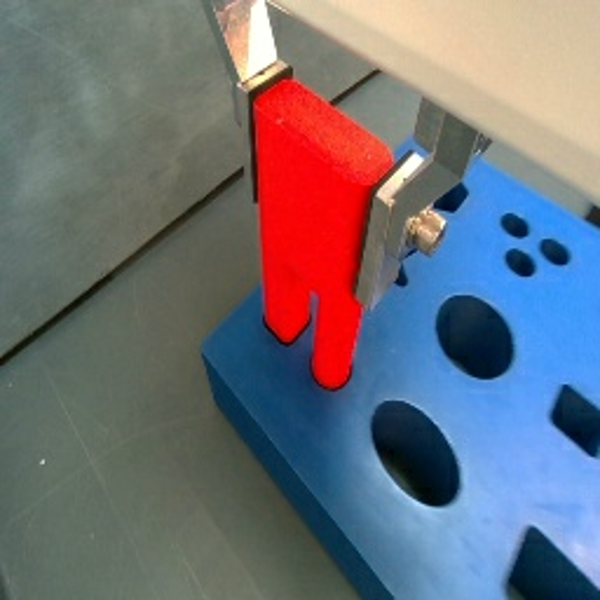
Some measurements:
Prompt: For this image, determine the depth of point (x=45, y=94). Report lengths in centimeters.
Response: 25.9 cm

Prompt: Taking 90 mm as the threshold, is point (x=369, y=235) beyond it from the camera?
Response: Yes

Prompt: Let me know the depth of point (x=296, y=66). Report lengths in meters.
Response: 0.376 m

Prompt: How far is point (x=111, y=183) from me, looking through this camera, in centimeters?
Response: 28.3 cm

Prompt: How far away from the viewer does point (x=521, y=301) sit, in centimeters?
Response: 21.4 cm

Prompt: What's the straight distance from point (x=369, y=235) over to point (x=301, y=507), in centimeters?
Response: 12.2 cm

